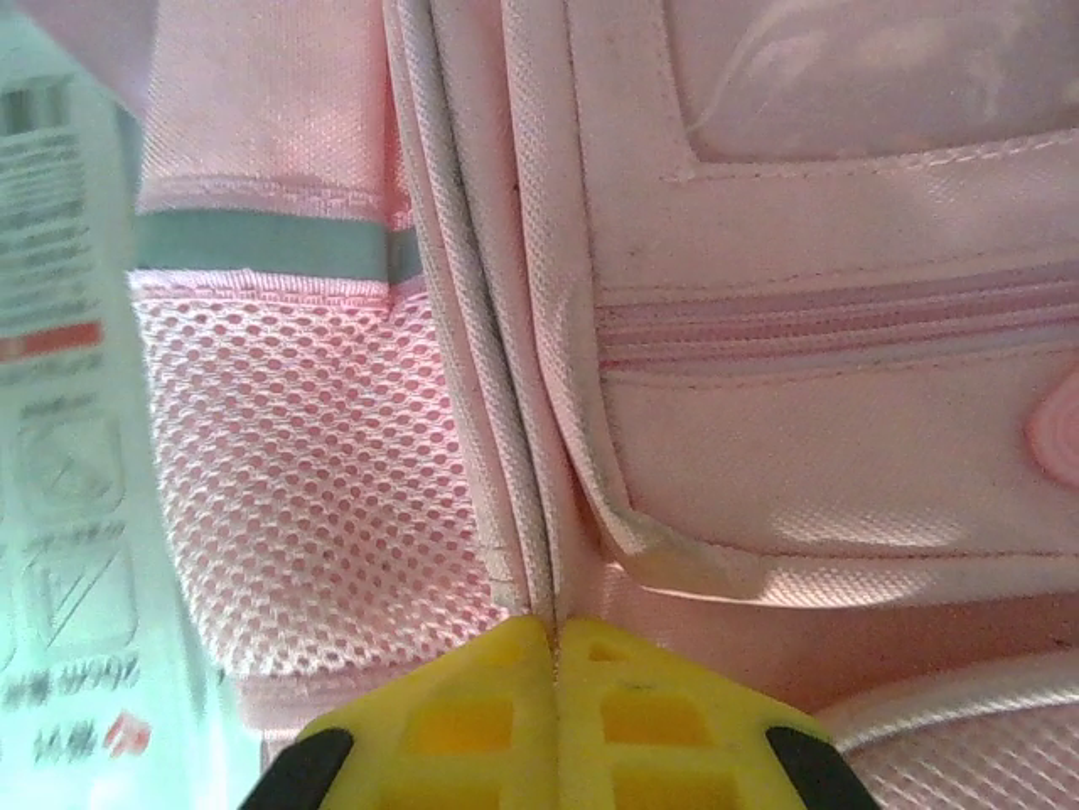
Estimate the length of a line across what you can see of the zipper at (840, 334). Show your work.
Actual span ~ 1.1 cm
Endpoints: (837, 290), (843, 362)
Apparent span = sqrt((843 - 837)**2 + (362 - 290)**2) = 72 px
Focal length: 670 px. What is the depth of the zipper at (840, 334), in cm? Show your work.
Distance = focal length * actual span / apparent span = 670 * 1.1 / 72 = 10.2 cm
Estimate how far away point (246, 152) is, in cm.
10.9
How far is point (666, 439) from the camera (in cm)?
10.1
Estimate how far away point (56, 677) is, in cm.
16.0
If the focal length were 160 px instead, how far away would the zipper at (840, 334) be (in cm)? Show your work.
Distance = focal length * actual span / apparent span = 160 * 1.1 / 72 = 2.4 cm
